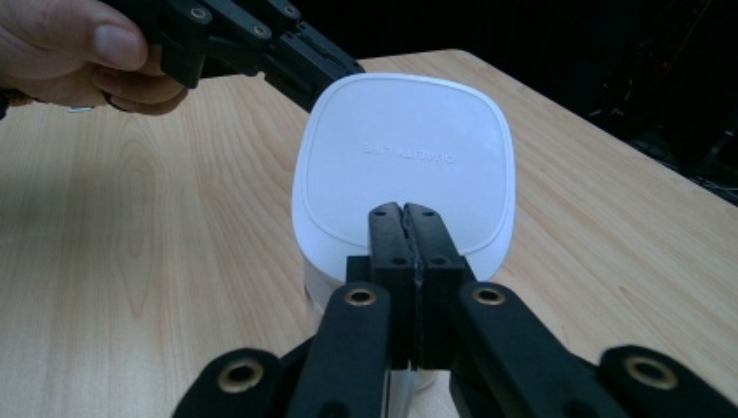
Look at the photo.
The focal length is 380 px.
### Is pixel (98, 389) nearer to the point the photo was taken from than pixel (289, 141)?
Yes

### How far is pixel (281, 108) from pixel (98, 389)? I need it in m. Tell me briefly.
Approximately 0.304 meters.

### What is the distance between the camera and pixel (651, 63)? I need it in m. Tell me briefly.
Maybe 1.531 meters.

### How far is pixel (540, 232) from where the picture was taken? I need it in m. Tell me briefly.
Roughly 0.296 meters.

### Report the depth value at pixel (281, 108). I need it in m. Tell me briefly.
Close to 0.414 meters.

